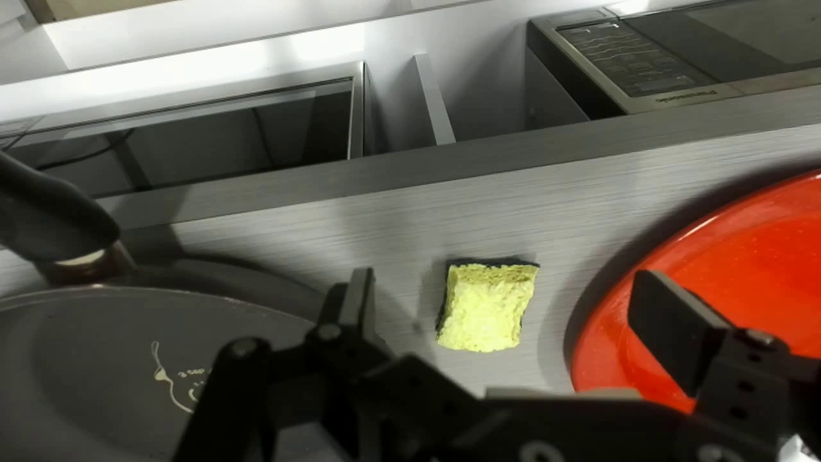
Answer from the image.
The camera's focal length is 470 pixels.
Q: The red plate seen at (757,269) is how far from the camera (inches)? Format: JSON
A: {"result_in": 11.5}
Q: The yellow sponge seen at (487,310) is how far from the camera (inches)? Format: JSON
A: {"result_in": 11.1}
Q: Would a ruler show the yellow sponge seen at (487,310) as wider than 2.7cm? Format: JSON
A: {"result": true}
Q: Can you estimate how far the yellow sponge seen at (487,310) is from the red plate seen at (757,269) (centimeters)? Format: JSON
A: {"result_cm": 17.1}
